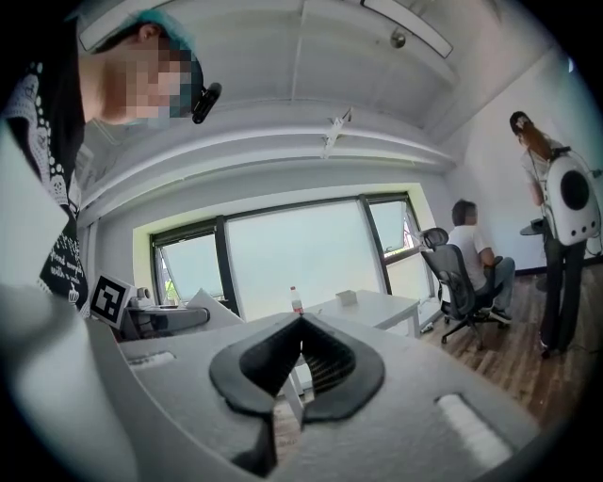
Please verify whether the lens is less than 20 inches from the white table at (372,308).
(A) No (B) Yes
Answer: A
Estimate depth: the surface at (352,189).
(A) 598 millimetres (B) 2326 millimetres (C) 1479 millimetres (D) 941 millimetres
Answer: C
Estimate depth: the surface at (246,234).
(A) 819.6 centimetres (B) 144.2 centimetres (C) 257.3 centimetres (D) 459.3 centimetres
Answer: B
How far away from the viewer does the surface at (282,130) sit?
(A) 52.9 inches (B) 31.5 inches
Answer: B
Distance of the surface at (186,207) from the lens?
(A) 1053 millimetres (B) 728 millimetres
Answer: A
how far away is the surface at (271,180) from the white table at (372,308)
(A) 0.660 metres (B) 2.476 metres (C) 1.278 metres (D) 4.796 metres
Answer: C
